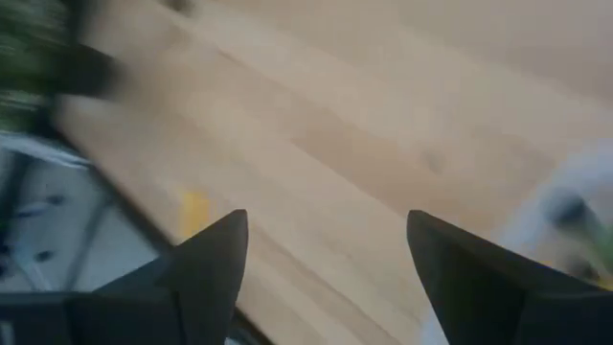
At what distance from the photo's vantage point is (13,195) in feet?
1.730

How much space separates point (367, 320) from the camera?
27.3 cm

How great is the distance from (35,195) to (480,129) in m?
0.669

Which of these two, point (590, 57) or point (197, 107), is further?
point (197, 107)

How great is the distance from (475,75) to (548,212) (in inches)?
4.58

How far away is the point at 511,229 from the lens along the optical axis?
9.09 inches

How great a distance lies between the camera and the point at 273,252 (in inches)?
12.60

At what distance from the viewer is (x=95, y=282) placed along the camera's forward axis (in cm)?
45.3

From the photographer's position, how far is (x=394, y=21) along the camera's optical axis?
28.2cm

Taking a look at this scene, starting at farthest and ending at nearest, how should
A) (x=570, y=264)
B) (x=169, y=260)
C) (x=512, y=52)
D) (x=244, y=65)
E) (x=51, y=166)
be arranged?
(x=51, y=166) > (x=244, y=65) > (x=512, y=52) > (x=570, y=264) > (x=169, y=260)

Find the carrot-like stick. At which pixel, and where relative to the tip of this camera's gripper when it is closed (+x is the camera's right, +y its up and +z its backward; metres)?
[196,208], offset (-0.140, -0.025, -0.262)

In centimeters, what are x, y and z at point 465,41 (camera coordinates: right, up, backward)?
(13.1, 10.7, -25.4)

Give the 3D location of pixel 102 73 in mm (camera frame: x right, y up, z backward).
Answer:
(-257, 125, -393)

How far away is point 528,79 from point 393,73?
0.102 metres

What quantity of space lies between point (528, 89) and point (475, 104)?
0.119 ft

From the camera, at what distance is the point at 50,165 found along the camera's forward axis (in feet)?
1.709

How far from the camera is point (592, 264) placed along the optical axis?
20.9cm

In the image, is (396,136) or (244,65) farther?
(244,65)
